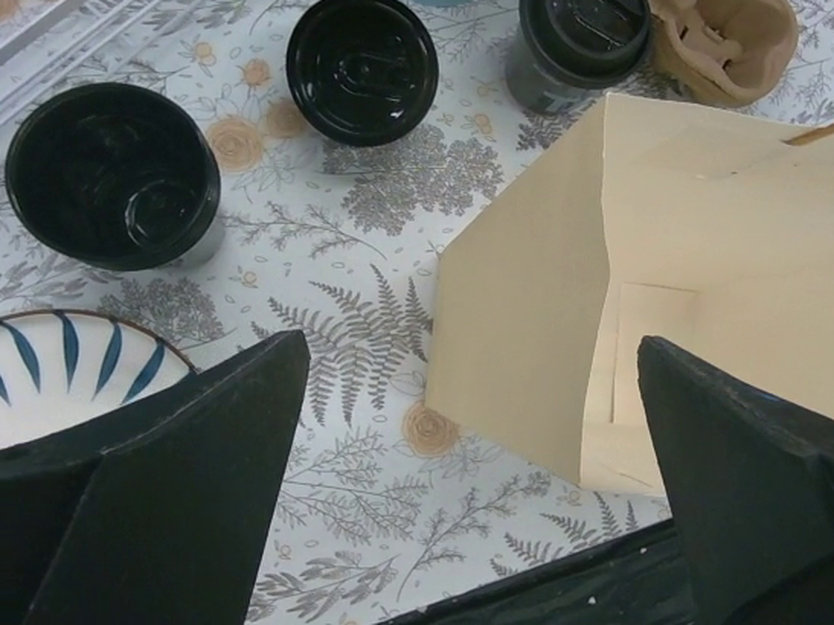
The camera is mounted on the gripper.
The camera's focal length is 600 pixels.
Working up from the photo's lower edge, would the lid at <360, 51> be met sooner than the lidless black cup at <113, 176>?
no

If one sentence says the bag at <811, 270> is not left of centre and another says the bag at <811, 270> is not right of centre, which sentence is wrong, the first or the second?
the second

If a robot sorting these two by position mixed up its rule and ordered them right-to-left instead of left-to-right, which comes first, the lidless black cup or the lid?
the lid

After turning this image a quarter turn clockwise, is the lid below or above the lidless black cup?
below

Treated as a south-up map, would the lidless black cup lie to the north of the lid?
yes

